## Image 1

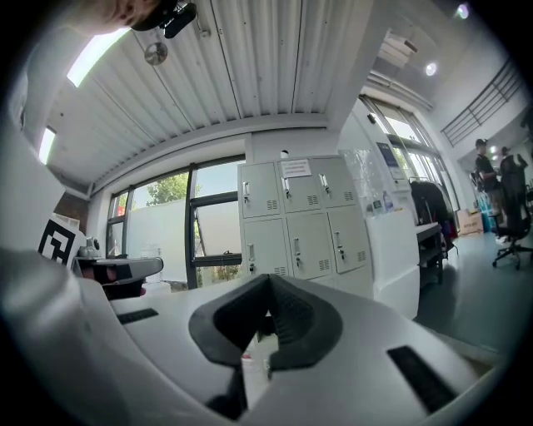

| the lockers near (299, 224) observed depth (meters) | 0.81 |
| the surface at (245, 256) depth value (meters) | 0.78 |
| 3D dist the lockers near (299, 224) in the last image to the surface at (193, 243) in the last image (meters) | 1.45 |
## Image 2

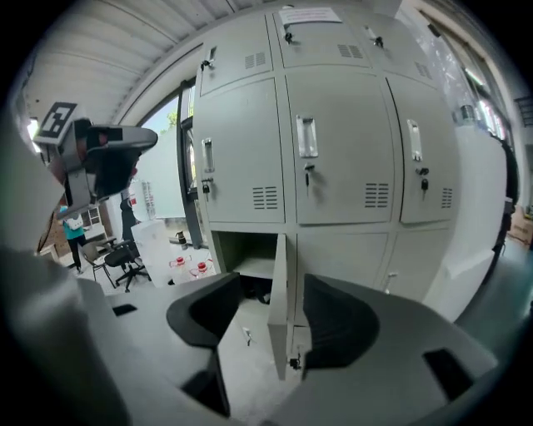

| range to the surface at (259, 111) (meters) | 0.28 |
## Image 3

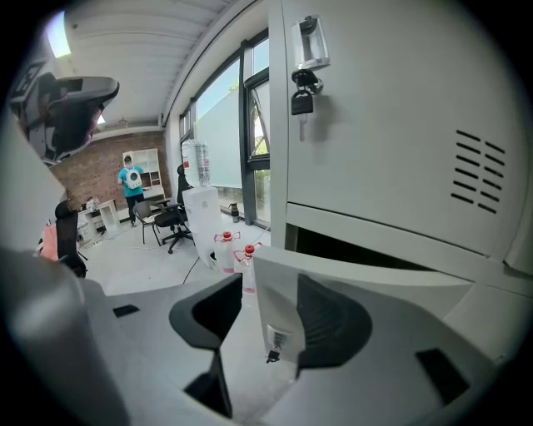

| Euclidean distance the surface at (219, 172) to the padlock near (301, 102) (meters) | 1.79 |
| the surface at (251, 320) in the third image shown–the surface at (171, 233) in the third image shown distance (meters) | 1.97 |
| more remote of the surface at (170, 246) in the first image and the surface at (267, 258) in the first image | surface at (170, 246) in the first image |
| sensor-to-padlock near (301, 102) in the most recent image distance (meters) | 0.10 |
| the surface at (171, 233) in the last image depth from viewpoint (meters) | 1.86 |
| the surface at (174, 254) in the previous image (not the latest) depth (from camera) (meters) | 1.30 |
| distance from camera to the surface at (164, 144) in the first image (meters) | 1.48 |
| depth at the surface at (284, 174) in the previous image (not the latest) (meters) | 0.30 |
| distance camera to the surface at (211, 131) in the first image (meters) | 1.46 |
